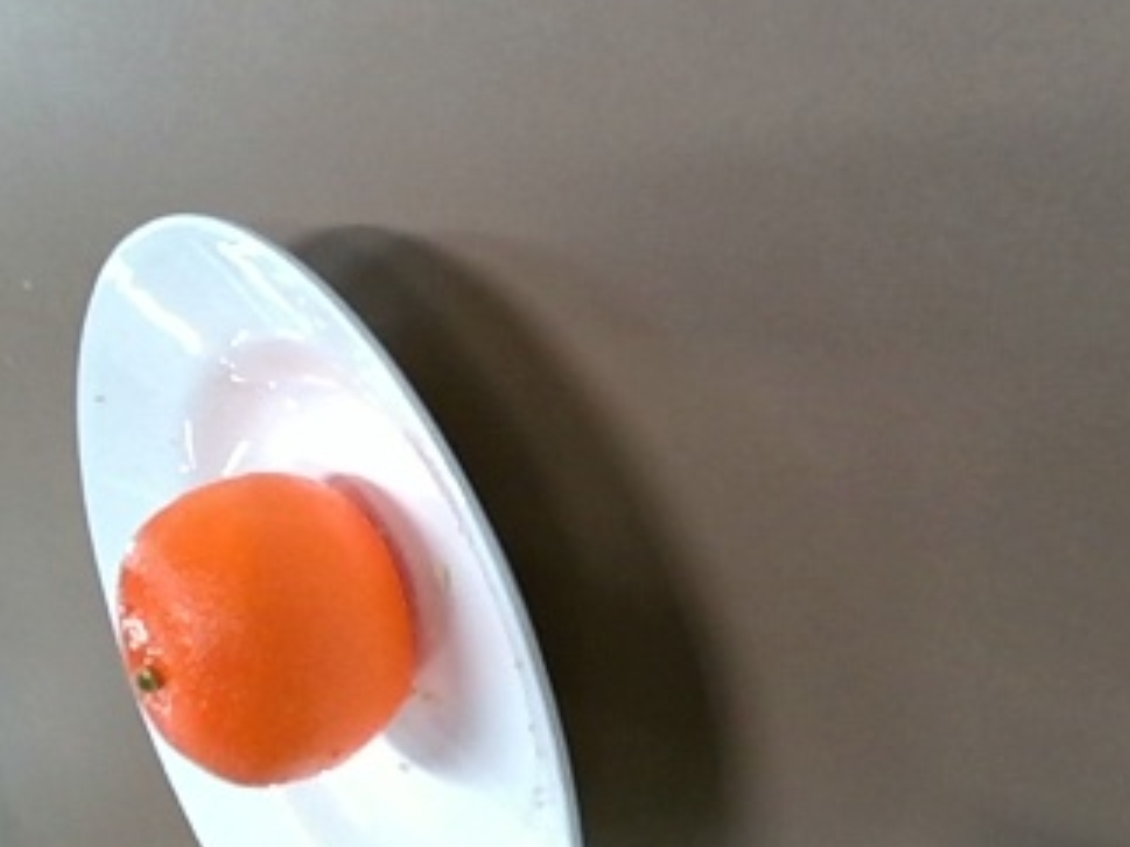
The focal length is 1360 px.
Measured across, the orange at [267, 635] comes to 6.6cm.
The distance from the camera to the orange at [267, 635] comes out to 29.9cm.
